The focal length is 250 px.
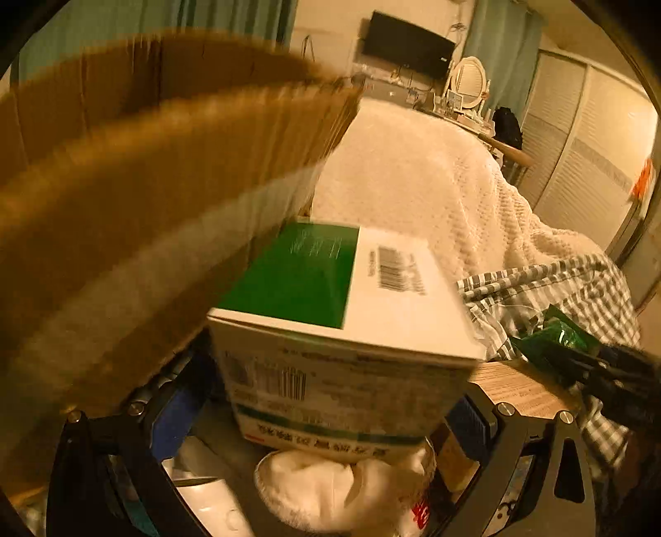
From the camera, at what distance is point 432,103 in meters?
1.493

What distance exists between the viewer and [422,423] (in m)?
0.067

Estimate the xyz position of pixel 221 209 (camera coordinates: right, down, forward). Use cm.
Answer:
(-3.0, -2.2, 6.9)

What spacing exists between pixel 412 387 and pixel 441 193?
0.939 ft

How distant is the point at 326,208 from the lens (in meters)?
0.226

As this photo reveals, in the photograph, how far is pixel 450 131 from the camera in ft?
1.294

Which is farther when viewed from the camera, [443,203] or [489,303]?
[443,203]

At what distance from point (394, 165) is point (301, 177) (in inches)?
8.78

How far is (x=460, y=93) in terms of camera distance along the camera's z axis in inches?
57.77

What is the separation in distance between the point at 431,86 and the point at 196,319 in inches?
93.51

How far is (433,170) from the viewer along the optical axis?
295 millimetres

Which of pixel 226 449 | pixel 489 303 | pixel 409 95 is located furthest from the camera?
pixel 409 95

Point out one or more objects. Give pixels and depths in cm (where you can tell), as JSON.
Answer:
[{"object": "white cloth", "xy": [330, 487]}, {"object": "cardboard box", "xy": [136, 198], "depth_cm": 3.8}, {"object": "green-and-white box", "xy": [343, 330]}]

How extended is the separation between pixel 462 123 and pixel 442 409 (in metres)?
2.213

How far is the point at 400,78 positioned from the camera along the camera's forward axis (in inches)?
58.04

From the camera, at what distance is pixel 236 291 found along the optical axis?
0.070 metres

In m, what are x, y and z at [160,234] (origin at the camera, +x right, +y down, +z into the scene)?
(-0.040, -0.012, 0.053)

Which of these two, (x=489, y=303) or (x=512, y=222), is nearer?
(x=489, y=303)
